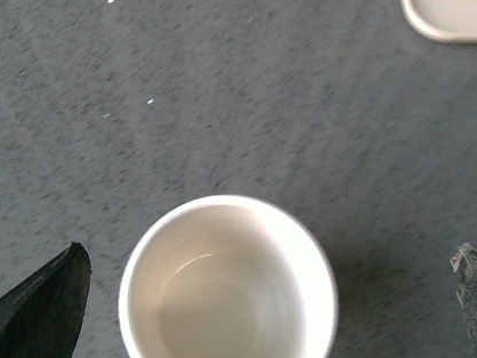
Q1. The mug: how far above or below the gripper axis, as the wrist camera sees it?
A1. 5.4 in down

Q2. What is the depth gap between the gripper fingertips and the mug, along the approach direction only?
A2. 4.7 in

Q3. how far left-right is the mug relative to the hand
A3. 0.4 in to the left

